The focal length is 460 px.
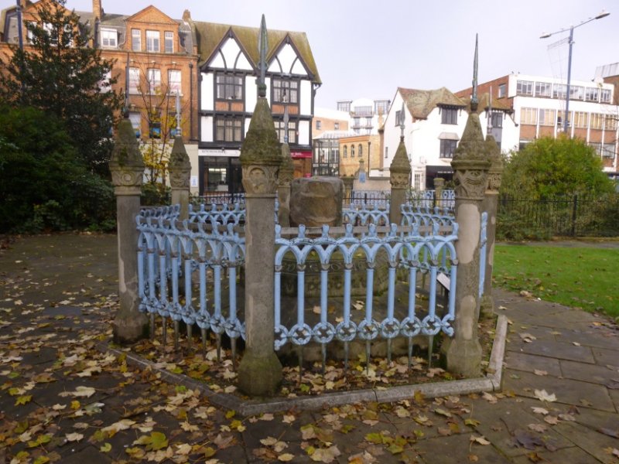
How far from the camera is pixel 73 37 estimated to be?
71.6 ft

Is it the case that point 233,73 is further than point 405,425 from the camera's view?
Yes

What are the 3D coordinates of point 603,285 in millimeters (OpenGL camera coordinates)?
(5922, -1082, -9281)

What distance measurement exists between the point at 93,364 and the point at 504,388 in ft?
14.4

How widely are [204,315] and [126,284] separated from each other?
1.31 metres

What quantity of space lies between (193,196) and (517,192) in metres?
13.7

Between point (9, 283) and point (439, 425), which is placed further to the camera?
point (9, 283)

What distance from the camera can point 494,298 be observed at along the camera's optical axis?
8422 millimetres

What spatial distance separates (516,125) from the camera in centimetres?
4747

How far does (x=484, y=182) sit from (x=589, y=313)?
411 centimetres

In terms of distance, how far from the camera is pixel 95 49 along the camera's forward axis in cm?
2136

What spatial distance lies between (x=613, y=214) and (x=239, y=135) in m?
25.8

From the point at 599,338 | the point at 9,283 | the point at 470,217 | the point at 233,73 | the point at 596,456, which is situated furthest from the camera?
the point at 233,73

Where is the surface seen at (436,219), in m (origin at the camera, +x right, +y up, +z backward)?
(2.33, 0.23, -8.43)

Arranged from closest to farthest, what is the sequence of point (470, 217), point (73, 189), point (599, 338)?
point (470, 217) < point (599, 338) < point (73, 189)

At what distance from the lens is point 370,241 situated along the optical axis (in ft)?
14.9

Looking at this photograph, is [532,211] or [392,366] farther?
[532,211]

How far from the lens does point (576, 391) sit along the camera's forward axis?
462 centimetres

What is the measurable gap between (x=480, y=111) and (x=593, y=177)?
59.2ft

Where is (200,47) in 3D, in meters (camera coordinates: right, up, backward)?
(-8.45, 14.24, -35.59)

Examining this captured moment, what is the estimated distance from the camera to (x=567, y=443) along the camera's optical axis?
3703 mm

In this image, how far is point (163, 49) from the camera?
1332 inches

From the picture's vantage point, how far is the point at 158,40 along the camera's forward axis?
111 feet
